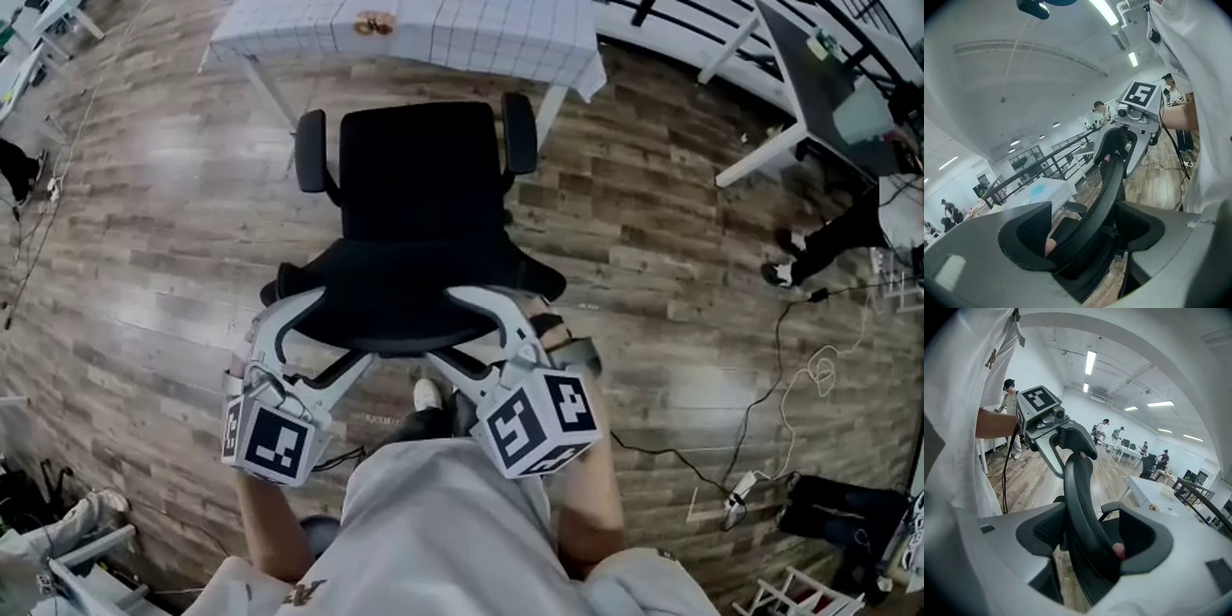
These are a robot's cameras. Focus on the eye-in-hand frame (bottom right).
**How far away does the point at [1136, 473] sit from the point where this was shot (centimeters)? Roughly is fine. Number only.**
342

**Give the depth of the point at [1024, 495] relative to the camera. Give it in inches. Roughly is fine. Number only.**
50

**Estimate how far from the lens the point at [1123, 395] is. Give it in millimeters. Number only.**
3931

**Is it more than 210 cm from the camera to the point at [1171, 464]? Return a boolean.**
true

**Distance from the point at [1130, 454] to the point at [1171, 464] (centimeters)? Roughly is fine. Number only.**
316

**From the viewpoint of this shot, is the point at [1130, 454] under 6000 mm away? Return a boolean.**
true

